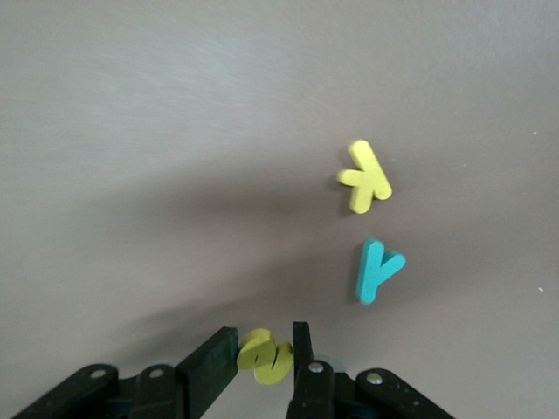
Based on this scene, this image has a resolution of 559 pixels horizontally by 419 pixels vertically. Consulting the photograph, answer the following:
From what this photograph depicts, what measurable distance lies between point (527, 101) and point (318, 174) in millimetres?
124

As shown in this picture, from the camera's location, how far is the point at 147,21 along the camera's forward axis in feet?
0.492

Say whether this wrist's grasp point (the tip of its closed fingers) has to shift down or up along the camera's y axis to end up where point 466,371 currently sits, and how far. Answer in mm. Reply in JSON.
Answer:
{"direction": "down", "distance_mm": 37}

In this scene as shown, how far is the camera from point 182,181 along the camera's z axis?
164mm

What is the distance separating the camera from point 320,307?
0.614 feet

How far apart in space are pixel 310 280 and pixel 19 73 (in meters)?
0.166

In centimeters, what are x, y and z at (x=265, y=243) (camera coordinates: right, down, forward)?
(-0.8, 1.5, 17.6)

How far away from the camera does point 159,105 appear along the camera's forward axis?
0.514ft

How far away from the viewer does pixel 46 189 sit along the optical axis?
15.6 centimetres

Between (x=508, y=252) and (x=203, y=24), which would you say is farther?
(x=508, y=252)

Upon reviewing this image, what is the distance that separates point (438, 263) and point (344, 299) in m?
0.059

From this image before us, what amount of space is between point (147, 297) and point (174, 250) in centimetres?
2.8

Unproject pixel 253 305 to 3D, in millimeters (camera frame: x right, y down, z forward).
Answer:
(-15, 50, 181)

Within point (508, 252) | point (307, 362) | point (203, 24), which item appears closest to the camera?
point (307, 362)

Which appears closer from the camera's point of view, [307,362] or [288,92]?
[307,362]

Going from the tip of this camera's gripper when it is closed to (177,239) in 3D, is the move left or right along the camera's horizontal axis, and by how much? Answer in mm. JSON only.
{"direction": "left", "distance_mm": 42}

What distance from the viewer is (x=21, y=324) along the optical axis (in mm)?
165

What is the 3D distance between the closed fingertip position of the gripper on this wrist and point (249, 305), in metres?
0.022

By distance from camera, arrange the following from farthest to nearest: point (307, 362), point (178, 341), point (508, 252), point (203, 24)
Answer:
point (508, 252), point (178, 341), point (203, 24), point (307, 362)

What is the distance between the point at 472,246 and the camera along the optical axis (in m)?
0.195

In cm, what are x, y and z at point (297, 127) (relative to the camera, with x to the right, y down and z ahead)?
(0.8, -4.2, 16.8)

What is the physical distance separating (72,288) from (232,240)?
8.2cm

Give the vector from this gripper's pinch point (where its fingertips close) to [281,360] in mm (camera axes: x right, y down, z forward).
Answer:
(10, 4, -12)

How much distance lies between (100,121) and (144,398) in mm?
119

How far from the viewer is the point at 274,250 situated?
178 millimetres

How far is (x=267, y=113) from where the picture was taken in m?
0.165

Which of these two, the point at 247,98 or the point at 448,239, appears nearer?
the point at 247,98
